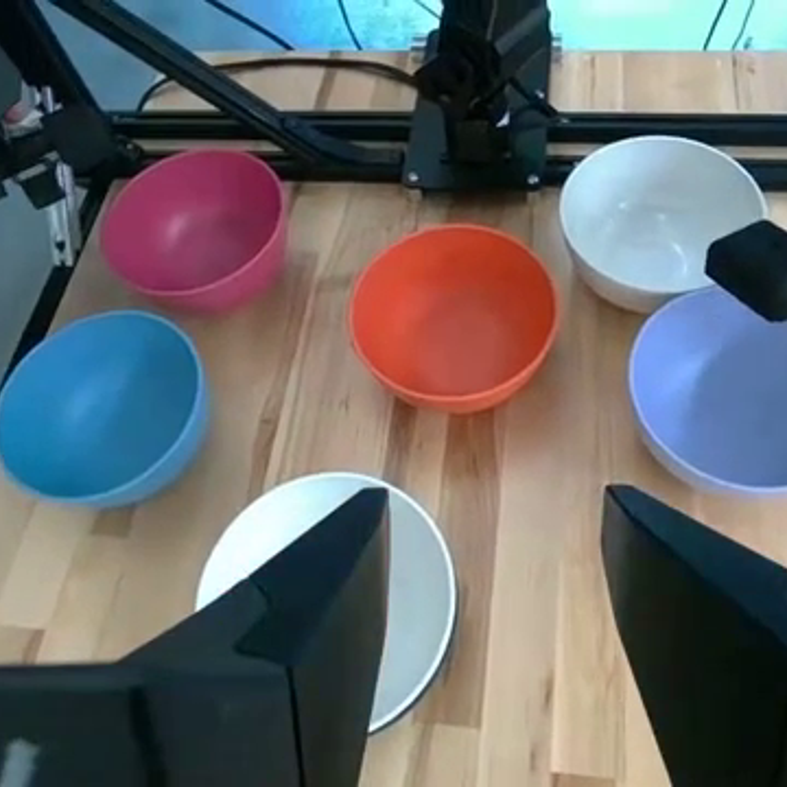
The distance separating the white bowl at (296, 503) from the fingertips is 0.35 m.
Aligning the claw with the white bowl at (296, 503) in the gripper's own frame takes 0.10 m left and 0.16 m down.
